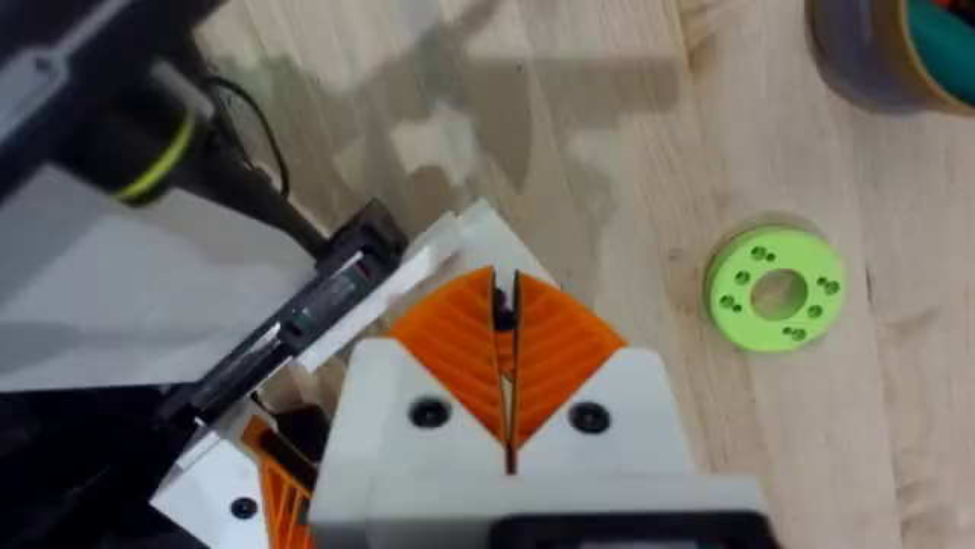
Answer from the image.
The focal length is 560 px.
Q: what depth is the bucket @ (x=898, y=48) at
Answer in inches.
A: It's 10 inches away.
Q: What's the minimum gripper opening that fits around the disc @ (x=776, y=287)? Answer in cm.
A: Maybe 9 centimeters.
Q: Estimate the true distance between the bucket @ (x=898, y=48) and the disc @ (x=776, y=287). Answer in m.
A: Estimated: 0.18 meters.
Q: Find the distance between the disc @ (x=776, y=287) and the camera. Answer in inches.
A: Maybe 15 inches.
